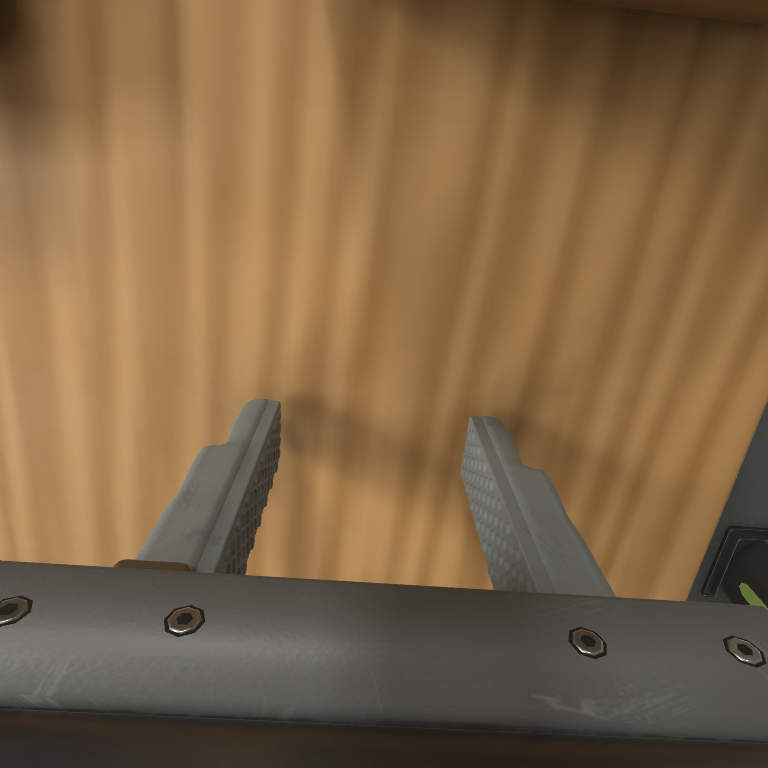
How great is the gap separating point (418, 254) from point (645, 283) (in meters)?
0.067

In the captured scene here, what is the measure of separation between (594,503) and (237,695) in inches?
6.18

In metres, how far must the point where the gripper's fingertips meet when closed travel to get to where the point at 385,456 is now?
0.017

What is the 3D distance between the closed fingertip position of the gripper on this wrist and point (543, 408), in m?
0.056

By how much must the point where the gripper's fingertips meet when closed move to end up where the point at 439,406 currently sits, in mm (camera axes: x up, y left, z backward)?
(9, -21, -8)

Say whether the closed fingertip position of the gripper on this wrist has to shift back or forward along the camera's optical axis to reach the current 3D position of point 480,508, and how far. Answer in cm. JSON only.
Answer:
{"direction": "back", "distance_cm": 2.6}

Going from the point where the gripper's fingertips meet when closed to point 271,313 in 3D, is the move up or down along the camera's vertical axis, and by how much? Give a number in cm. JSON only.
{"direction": "up", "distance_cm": 3.7}

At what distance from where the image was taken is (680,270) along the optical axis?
0.510ft

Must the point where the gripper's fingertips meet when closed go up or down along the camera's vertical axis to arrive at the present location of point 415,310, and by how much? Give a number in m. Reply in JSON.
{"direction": "up", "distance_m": 0.038}

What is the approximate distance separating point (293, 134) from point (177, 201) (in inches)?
1.43

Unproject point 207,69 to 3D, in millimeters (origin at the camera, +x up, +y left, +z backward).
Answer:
(78, 44, -134)

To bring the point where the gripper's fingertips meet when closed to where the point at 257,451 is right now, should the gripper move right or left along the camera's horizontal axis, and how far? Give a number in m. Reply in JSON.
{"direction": "left", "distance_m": 0.027}

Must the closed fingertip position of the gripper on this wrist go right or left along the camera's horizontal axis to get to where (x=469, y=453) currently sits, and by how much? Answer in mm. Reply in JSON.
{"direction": "right", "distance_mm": 28}

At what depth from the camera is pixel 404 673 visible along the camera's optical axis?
0.202ft

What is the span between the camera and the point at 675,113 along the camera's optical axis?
0.140m

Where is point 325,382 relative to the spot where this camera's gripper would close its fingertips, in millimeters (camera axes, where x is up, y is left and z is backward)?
(17, 15, -4)

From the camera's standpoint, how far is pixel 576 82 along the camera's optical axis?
0.448 ft

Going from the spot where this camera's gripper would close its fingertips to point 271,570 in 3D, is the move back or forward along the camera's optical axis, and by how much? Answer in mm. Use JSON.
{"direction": "forward", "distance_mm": 32}

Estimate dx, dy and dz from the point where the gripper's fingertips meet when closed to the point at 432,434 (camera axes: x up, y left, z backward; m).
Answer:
(0.000, -0.019, -0.012)

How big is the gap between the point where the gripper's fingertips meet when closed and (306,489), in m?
0.036
